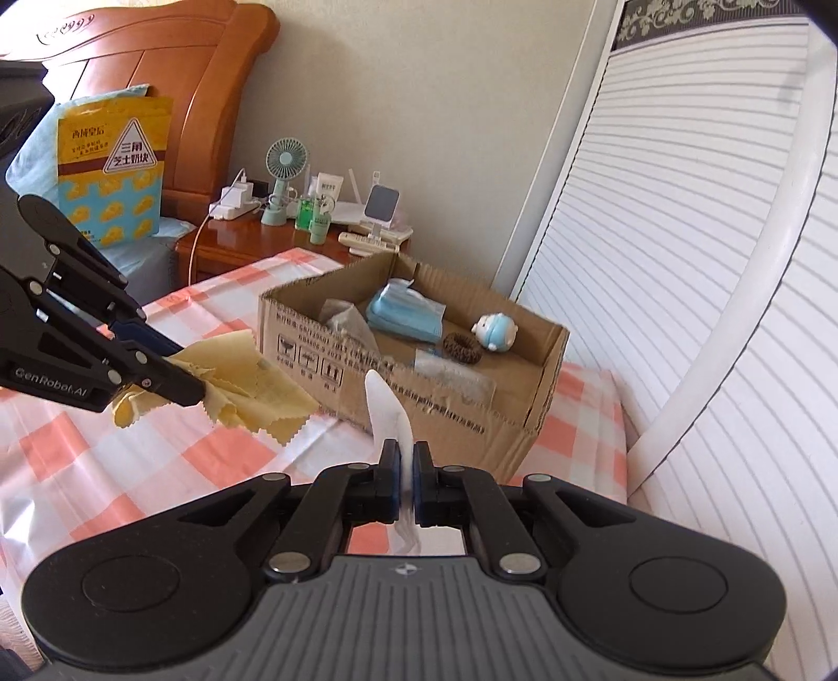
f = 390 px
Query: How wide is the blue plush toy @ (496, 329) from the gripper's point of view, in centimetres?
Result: I'd say 5.0 centimetres.
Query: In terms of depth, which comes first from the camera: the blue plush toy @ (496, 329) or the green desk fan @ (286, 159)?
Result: The blue plush toy is nearer.
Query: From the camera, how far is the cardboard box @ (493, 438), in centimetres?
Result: The cardboard box @ (493, 438) sits about 26.9 centimetres away.
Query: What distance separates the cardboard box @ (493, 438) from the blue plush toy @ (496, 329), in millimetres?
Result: Approximately 207 millimetres.
